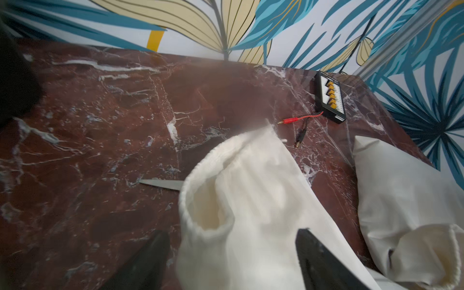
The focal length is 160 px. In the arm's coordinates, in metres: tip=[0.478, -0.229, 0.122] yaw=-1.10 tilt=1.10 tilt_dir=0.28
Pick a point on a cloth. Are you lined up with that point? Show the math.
Cloth: pixel (263, 208)
Spot straight below the gripper: (198, 248)
Gap right in the image: about 0.049 m
Gap up in the image: about 0.028 m
Image right, in the arm's axes = (cos(yaw), sin(yaw)) = (cos(-1.10), sin(-1.10)) = (0.454, -0.891)
Image up, in the arm's axes = (-sin(yaw), cos(yaw)) = (0.891, 0.454)
Move = gap right * image right + gap up * image up = 0.049 * (0.454, -0.891) + 0.028 * (0.891, 0.454) = (0.047, -0.031) m
Goal = tip + move = (0.478, -0.229) + (0.047, -0.031) = (0.525, -0.260) m
Length of the move = sqrt(0.047^2 + (-0.031)^2) = 0.056 m
Lined up (within 0.02 m)? 0.056 >= 0.02, so no
